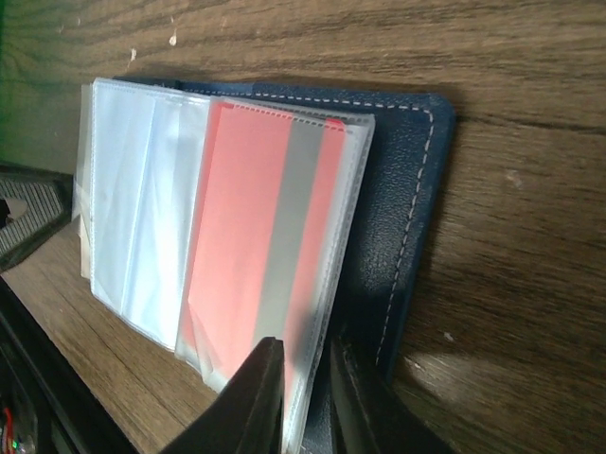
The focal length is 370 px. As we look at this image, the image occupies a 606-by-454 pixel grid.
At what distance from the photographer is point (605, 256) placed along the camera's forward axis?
0.211 feet

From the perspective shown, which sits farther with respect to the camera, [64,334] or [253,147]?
[64,334]

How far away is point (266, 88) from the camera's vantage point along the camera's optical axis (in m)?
0.108

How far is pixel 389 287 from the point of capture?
0.088 metres

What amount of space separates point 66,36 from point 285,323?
0.222 metres

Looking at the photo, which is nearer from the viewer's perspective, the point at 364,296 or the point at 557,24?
the point at 557,24

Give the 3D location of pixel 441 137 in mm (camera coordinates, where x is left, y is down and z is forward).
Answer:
(-30, -19, 78)

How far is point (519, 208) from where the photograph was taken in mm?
72

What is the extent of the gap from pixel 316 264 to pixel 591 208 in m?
0.057

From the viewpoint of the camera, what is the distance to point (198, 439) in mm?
51

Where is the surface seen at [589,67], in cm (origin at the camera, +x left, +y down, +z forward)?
(-5.0, -2.8, 6.4)

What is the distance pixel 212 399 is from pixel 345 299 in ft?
0.276

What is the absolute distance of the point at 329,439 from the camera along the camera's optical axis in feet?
0.332

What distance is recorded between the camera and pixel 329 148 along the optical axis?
0.291 feet

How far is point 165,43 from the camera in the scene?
0.486 feet

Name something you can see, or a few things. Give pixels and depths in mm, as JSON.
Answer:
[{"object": "red card", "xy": [250, 236], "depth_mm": 108}]

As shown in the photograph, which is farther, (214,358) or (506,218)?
(214,358)
